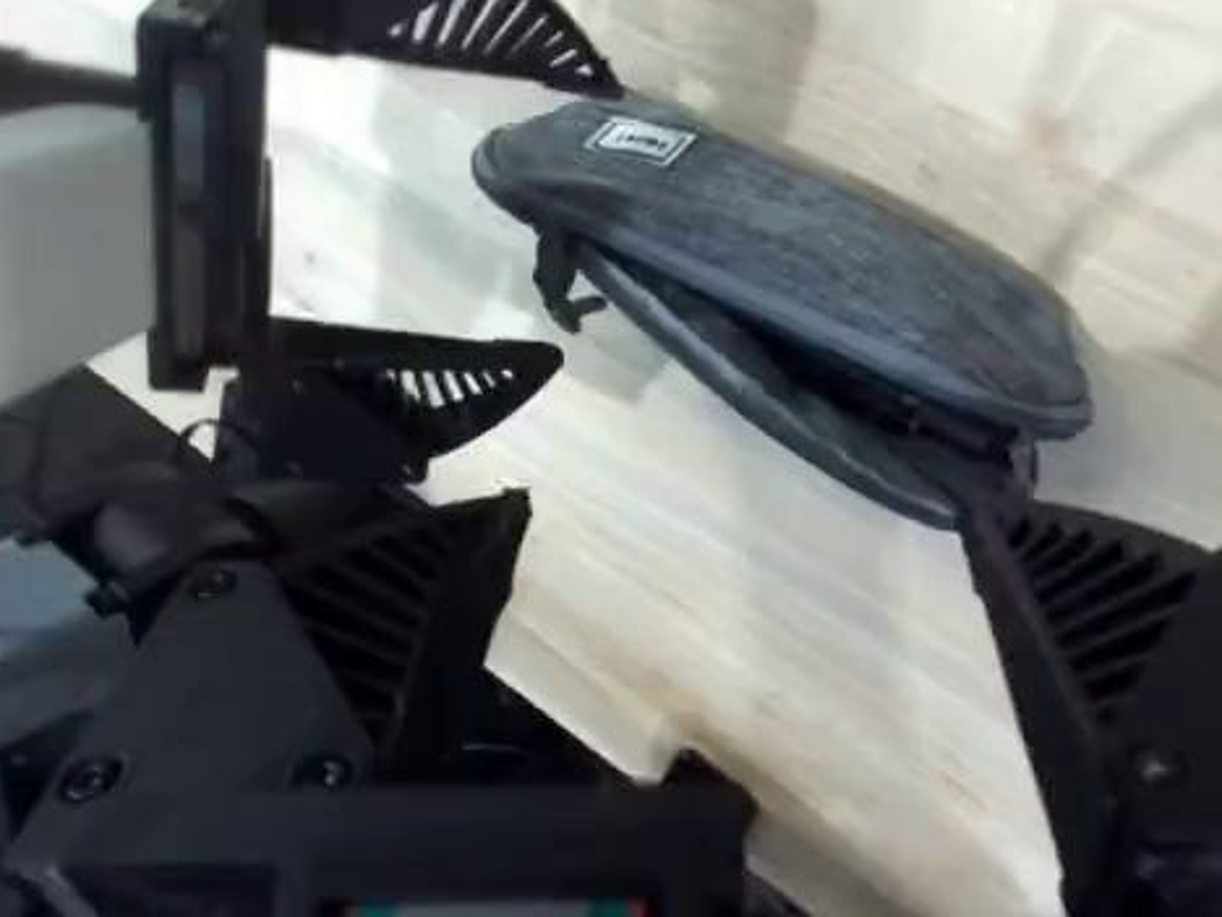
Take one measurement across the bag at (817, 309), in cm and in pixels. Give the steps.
Physical size ≈ 22.6 cm
Endpoints: (494, 130), (1046, 437)
Apparent size = √((1046 − 494)² + (437 − 130)²) = 632 px
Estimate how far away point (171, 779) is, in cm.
11.0
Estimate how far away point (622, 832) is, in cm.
10.1
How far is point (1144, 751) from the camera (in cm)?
11.1
